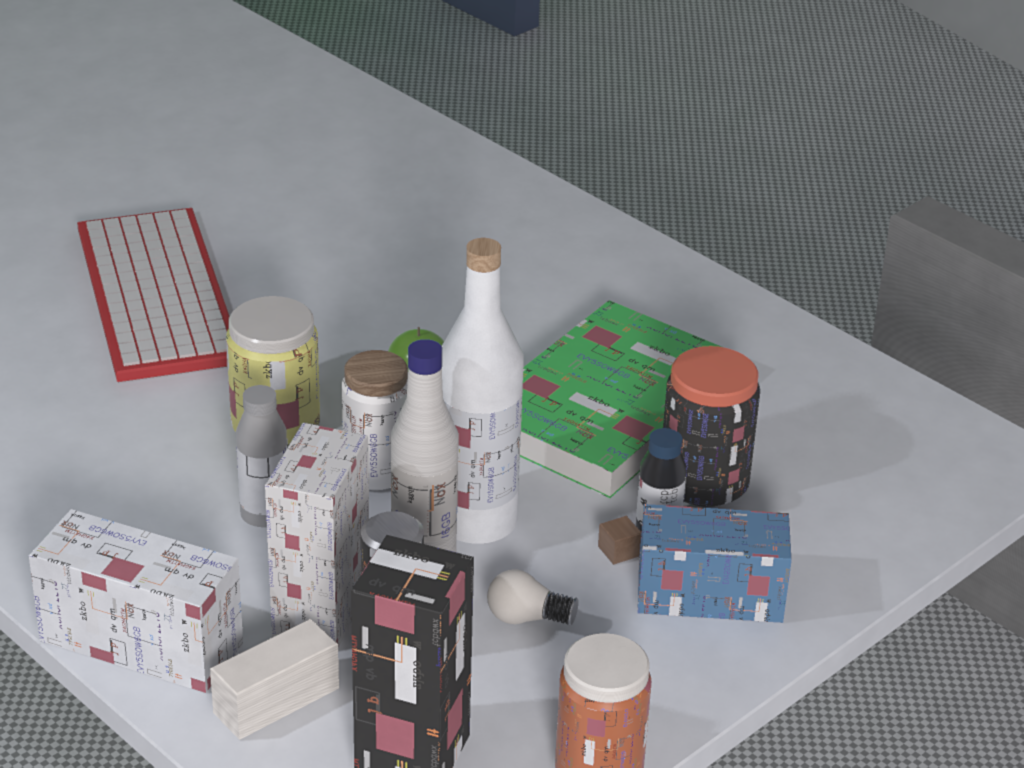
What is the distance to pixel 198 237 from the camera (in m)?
2.421

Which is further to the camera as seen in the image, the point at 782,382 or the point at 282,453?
the point at 782,382

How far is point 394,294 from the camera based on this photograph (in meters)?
2.365

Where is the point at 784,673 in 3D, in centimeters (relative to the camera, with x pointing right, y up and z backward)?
(23.7, -25.1, -189.9)

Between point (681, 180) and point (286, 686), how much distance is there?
8.946 ft

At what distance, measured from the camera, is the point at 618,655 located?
1732 millimetres

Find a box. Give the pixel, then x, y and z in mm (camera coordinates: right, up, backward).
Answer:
[412,656], at (-77, -211, -1692)

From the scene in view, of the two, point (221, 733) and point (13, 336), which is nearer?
point (221, 733)

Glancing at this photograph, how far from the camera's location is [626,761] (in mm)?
1748

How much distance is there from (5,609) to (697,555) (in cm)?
61.4

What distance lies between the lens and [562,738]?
175.4cm

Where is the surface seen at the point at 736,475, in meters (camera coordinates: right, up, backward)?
(0.212, -0.086, -2.064)

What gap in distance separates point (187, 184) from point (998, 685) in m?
1.467

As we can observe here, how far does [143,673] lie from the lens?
1875 mm

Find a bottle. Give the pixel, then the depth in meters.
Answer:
(484,401), 1.934 meters

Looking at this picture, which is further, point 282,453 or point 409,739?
point 282,453

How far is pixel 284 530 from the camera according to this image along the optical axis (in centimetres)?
184.0

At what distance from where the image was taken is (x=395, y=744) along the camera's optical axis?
1755 millimetres

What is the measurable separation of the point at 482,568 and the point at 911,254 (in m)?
1.369
